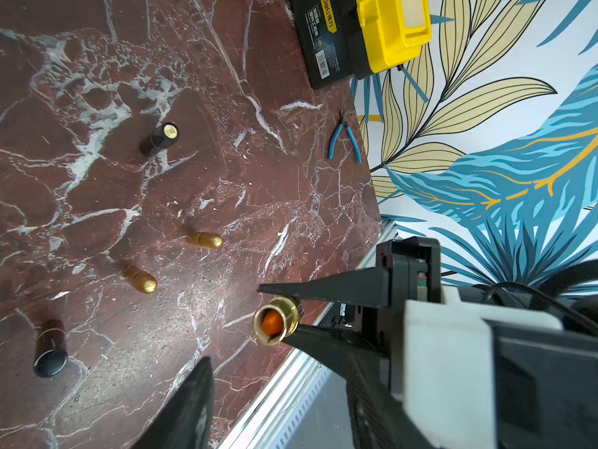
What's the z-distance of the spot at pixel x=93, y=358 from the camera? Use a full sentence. Relative to the camera, the spot at pixel x=93, y=358 sits at a depth of 25.6 centimetres.
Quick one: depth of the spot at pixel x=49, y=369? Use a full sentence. The camera is separated from the spot at pixel x=49, y=369 by 17.5 centimetres.
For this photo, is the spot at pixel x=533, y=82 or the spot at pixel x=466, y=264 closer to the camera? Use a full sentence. For the spot at pixel x=533, y=82 versus the spot at pixel x=466, y=264, closer to the camera is the spot at pixel x=533, y=82.
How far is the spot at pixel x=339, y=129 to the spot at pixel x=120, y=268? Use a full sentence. The Euclidean distance from the spot at pixel x=339, y=129 to the spot at pixel x=120, y=268 measures 48.2 centimetres.
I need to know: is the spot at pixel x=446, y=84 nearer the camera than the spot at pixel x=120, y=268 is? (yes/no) no
